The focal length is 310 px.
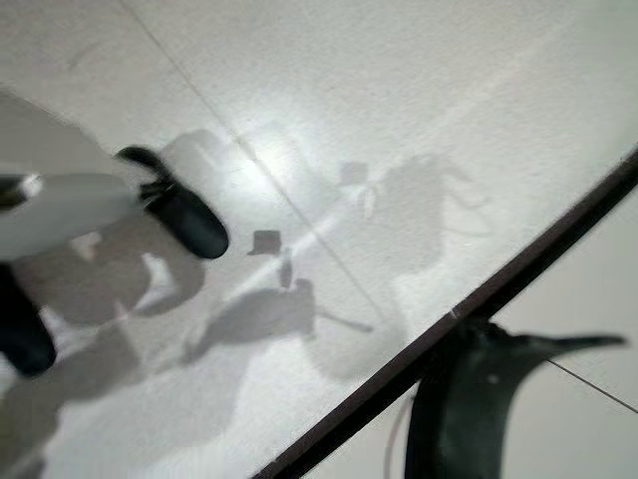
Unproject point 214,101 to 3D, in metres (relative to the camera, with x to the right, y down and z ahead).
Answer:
(-0.071, -0.102, 0.269)

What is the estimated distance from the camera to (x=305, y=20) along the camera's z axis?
0.889 ft

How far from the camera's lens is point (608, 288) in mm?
278

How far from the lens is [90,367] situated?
26.6 centimetres

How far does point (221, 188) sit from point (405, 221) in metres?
0.162

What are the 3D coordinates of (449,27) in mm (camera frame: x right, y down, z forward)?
(130, -166, 275)

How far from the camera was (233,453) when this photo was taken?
270mm

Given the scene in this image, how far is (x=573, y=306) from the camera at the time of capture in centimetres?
27.8

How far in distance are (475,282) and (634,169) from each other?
16.9cm

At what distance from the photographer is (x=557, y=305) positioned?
278 mm

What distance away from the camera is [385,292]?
27.4cm

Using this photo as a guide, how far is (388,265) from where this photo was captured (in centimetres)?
27.5

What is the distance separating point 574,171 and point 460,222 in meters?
0.108

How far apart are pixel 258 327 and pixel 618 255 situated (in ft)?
1.040

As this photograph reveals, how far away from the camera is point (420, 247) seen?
27.5cm

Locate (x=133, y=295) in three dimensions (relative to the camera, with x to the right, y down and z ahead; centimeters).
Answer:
(-13.8, 6.3, 26.7)

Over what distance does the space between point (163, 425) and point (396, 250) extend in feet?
0.805
